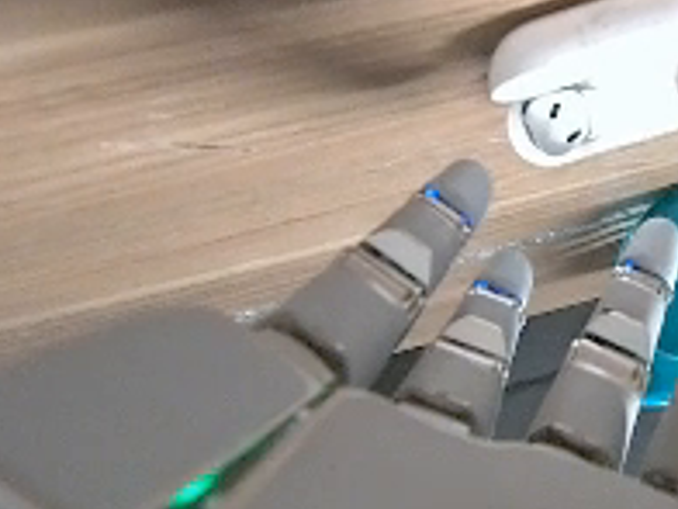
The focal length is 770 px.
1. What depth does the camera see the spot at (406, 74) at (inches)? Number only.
8.3
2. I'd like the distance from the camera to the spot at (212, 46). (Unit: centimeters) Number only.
19.0
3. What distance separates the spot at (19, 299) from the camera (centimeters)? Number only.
33.7
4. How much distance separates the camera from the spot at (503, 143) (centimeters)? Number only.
27.0
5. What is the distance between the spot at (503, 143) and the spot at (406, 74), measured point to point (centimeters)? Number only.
7.0
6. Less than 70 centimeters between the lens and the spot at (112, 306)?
yes
